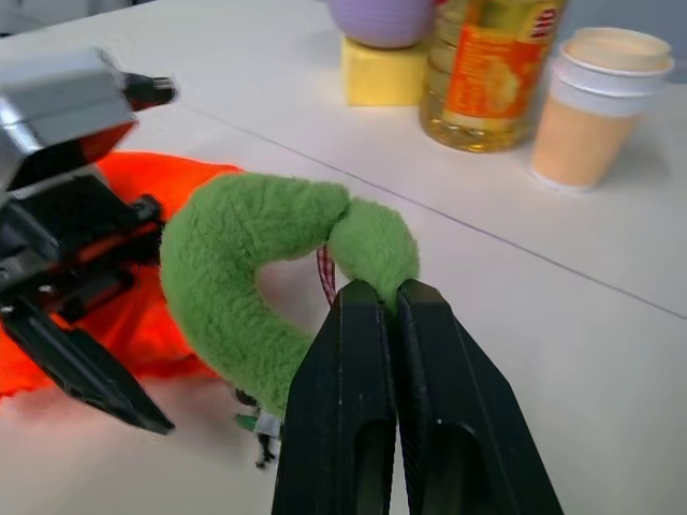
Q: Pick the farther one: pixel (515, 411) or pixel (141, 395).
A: pixel (141, 395)
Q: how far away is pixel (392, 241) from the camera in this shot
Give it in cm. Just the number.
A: 9.7
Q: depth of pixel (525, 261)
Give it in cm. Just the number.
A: 27.8
